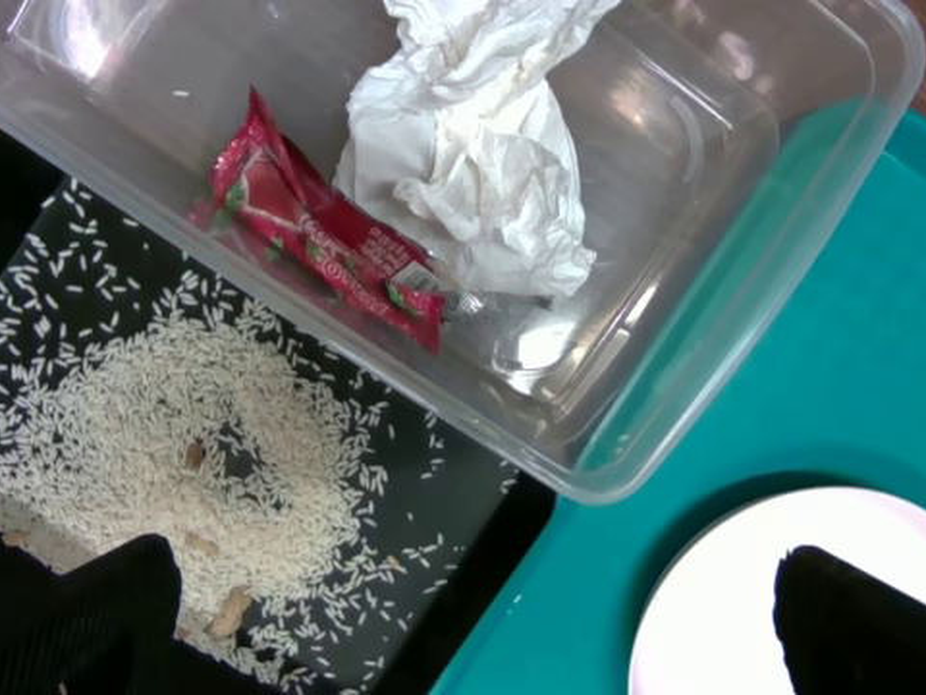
(1) Tell me how to nudge the arm so it's aiming right at the red sauce packet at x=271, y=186. (in centimeters) Roughly is fine.
Solution: 8 cm to the left, 2 cm up
(2) Still short of the red sauce packet after the jaws advance 28 cm straight ahead?
Solution: No
(3) hmm, the teal tray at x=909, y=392... left of my hand or right?
Solution: Right
